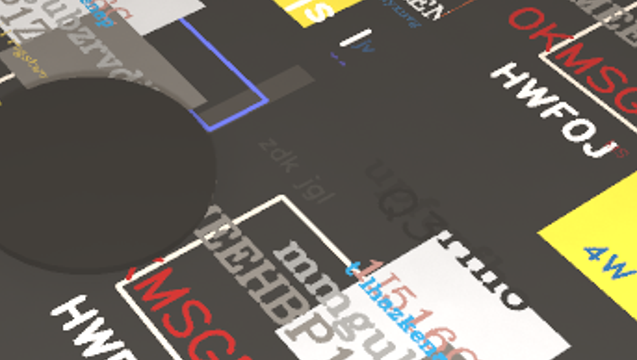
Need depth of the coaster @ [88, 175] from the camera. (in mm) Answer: It's roughly 433 mm from the lens.
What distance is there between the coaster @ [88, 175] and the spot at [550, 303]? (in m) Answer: Best guess: 0.176 m.
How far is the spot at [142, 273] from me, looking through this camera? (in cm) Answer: The camera is 41.1 cm from the spot at [142, 273].
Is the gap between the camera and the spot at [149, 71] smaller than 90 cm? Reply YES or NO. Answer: YES
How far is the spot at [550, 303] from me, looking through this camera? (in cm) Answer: It's roughly 42.5 cm from the lens.
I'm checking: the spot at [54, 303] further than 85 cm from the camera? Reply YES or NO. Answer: NO
